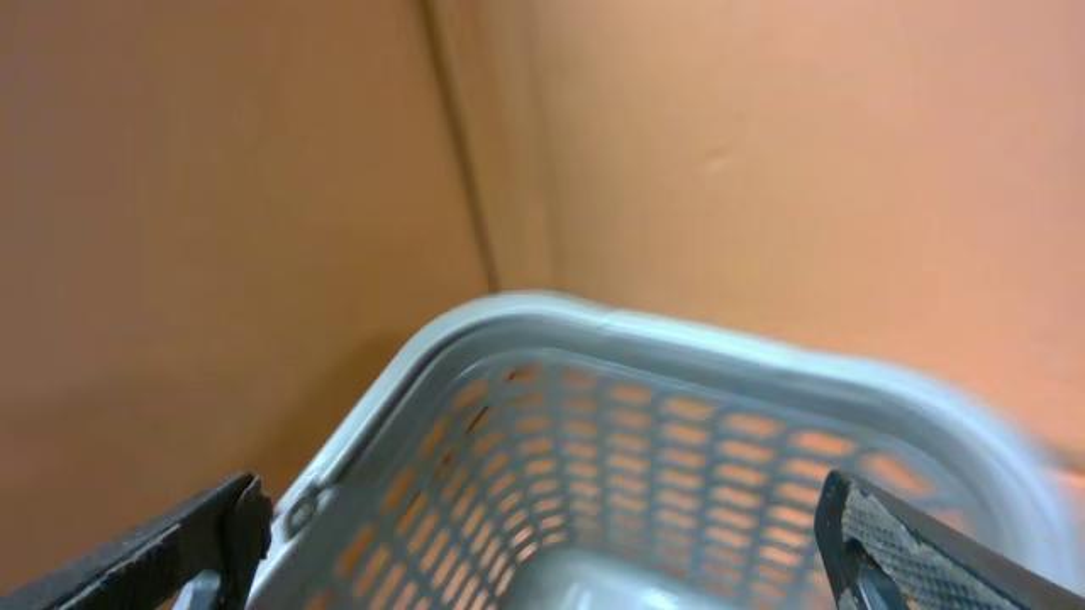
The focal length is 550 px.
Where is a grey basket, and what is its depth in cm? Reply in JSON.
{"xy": [594, 439], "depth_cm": 36.4}
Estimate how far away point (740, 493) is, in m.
0.331
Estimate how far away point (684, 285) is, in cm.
61.4
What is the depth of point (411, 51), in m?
0.433
